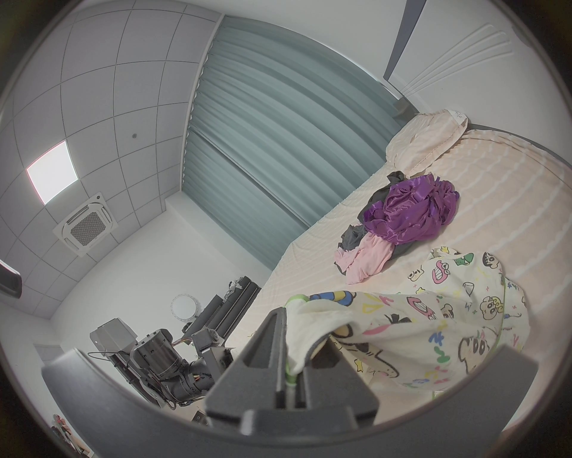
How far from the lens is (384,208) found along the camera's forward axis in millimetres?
481

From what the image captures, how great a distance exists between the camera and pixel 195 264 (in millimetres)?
2907

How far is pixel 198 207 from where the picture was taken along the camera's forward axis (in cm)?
314.8

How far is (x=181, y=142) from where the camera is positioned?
2.194m

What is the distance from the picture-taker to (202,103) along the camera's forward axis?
1.683 m

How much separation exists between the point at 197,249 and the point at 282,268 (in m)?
2.431

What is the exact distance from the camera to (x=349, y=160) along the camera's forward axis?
1.432m

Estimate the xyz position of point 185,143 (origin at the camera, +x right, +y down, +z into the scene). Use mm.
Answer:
(-1787, -1545, 2243)

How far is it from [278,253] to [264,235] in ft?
1.364

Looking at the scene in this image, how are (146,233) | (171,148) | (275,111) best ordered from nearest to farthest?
(275,111), (171,148), (146,233)

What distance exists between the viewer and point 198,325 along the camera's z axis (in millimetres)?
2073

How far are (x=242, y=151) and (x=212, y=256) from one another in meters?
2.285

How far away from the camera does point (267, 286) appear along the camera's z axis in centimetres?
147.9

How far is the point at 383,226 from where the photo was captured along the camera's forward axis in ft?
1.309

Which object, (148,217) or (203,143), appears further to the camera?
(148,217)

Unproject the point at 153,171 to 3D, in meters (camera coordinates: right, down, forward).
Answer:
(-2.287, -1.009, 2.064)

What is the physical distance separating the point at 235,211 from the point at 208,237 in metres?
0.890

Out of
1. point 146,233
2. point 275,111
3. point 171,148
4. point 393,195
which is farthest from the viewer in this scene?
point 146,233

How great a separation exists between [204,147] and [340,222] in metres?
2.380

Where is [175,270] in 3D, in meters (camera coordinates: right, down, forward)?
(-2.218, 0.826, 2.646)

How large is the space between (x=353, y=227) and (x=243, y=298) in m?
2.648

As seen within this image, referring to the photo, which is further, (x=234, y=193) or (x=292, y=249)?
(x=234, y=193)

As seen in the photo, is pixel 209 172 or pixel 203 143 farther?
pixel 209 172
